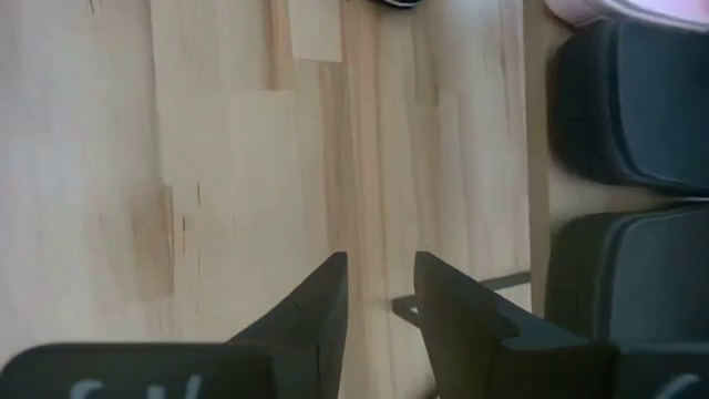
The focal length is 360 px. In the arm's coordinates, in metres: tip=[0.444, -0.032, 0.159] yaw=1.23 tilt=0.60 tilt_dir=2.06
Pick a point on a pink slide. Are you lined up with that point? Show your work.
Pink slide: at (680, 17)
Where the gripper would land if it went straight down: (271, 240)
Offset right in the picture ≈ 0.162 m
Offset up in the picture ≈ 0.114 m
Picture right, in the arm's axes = (cos(yaw), sin(yaw)) = (cos(1.23), sin(1.23)) = (0.334, 0.942)
Picture up, in the arm's axes = (-sin(yaw), cos(yaw)) = (-0.942, 0.334)
Move = offset right × picture right + offset up × picture up = 0.162 × (0.334, 0.942) + 0.114 × (-0.942, 0.334) = (-0.053, 0.191) m
Goal = tip + move = (0.444, -0.032) + (-0.053, 0.191) = (0.391, 0.159) m
Length of the move = √((-0.053)² + 0.191²) = 0.198 m
Lined up (within 0.02 m)? 0.198 ≥ 0.02, so no
